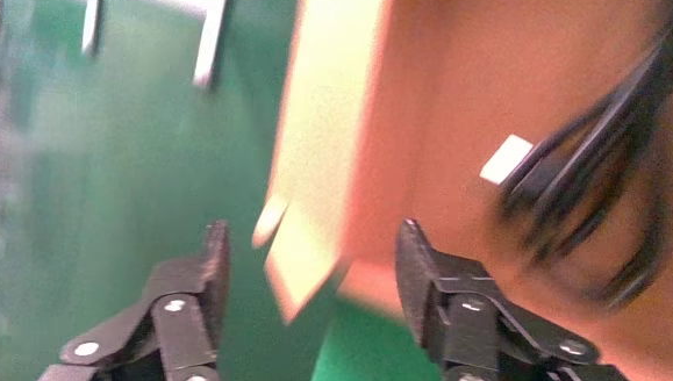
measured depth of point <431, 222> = 12.3 inches
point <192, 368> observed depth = 3.5 inches
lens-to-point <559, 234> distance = 10.7 inches
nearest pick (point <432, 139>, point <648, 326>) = point <648, 326>
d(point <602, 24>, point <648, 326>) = 5.7 inches
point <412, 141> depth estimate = 12.4 inches
